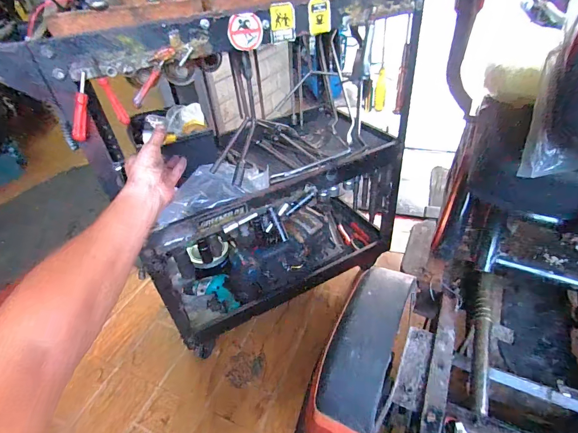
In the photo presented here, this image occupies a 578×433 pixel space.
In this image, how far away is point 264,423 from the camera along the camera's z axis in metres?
0.744

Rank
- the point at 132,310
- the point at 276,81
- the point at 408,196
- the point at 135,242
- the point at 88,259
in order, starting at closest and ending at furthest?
the point at 88,259 < the point at 135,242 < the point at 276,81 < the point at 132,310 < the point at 408,196

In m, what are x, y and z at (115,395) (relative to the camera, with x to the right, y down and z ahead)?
(-0.443, 0.455, 0.822)

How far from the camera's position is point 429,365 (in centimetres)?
51.2

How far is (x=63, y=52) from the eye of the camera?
1.357 ft

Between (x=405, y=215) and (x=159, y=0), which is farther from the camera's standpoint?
(x=405, y=215)

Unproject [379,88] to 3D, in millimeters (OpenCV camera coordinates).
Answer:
(231, -325, 822)

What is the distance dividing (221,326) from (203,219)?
1.247ft

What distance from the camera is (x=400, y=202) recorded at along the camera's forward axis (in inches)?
52.06

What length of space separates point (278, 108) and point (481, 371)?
768 millimetres

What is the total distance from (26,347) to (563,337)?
945mm

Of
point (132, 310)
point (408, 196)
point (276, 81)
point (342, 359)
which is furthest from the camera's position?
point (408, 196)

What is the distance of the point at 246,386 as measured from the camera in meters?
0.820

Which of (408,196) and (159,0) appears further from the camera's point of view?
(408,196)

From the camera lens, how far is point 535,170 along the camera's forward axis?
298 mm

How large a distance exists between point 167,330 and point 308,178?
0.633 metres

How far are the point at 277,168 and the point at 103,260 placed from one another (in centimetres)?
55.7

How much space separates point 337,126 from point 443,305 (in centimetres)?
58.0

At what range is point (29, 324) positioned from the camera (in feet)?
0.832

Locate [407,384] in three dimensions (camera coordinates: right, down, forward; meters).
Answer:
(0.183, 0.260, 0.499)

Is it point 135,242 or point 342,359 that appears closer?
point 135,242

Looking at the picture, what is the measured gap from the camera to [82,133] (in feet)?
1.476

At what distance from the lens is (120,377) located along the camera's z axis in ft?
2.822
